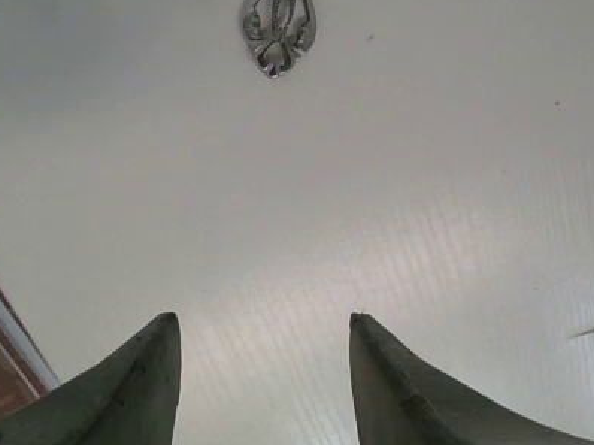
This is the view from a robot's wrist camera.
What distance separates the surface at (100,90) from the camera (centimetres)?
Depth: 19.6cm.
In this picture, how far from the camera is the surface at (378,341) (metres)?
Estimated at 0.121m.
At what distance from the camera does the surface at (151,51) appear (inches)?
I'd say 7.7in.
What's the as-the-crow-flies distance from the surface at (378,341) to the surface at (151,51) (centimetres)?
My estimate is 13.0cm.
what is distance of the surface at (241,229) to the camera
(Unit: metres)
Roughly 0.224m from the viewpoint.
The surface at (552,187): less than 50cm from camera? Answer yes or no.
yes
